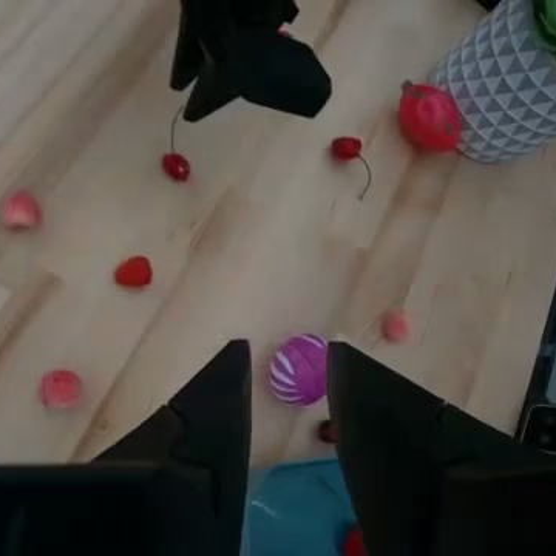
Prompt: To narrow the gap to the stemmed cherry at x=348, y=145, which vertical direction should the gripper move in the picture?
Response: up

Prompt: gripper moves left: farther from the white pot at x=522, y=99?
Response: Yes

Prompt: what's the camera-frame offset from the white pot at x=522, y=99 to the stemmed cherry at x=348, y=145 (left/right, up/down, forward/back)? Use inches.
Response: 5.7 left / 1.3 down / 1.0 forward

